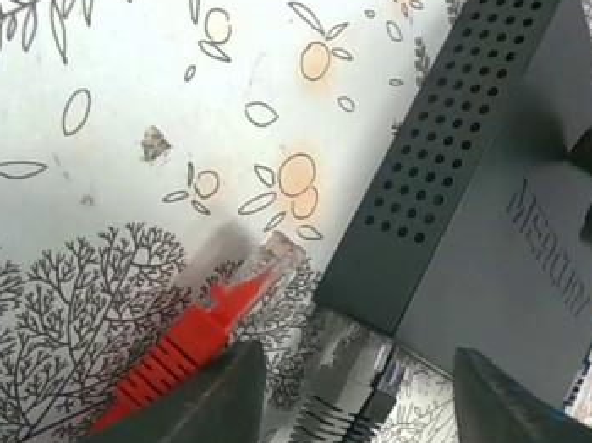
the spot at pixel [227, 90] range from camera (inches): 5.0
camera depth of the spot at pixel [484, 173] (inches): 6.2
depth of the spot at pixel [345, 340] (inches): 6.5
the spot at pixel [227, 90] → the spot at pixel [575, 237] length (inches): 5.6
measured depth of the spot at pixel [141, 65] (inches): 4.4
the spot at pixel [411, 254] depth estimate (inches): 6.1
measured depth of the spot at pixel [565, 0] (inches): 6.5
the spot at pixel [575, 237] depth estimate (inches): 8.5
